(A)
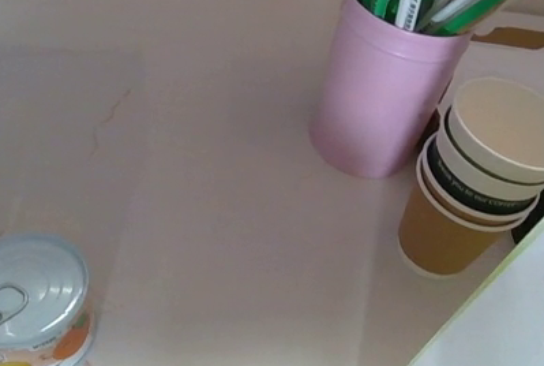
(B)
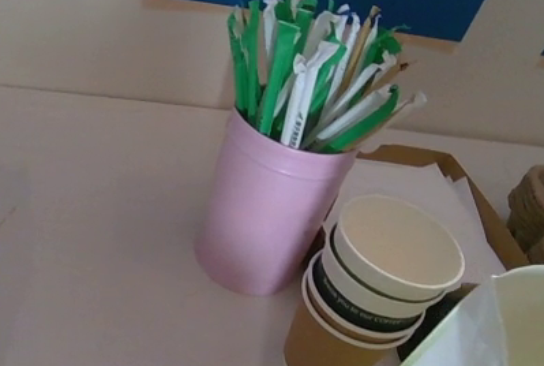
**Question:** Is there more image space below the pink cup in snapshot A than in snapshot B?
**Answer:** yes

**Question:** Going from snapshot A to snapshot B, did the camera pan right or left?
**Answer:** right

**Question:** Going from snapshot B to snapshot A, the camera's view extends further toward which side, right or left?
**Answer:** left

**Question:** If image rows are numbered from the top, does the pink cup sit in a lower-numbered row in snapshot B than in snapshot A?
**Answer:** no

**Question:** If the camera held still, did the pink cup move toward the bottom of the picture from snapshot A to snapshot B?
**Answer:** yes

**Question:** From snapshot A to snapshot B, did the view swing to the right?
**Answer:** yes

